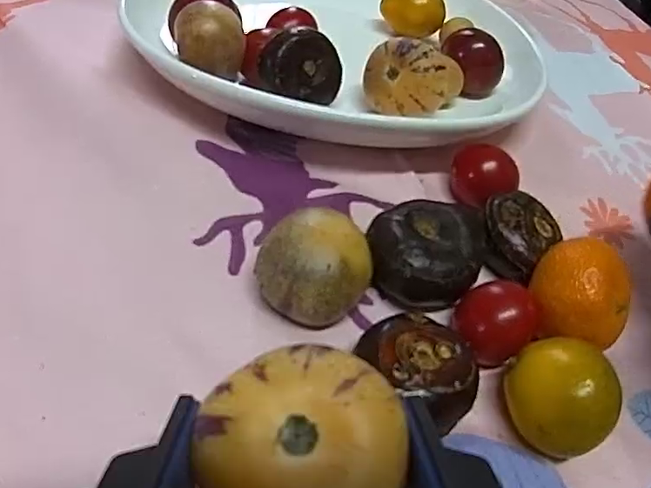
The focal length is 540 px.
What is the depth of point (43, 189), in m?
0.206
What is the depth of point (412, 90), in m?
0.236
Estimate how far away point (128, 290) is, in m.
0.183
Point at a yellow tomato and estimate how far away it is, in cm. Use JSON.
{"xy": [411, 10], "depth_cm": 30.6}
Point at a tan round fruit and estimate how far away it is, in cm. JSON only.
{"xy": [299, 446], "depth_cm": 9.5}
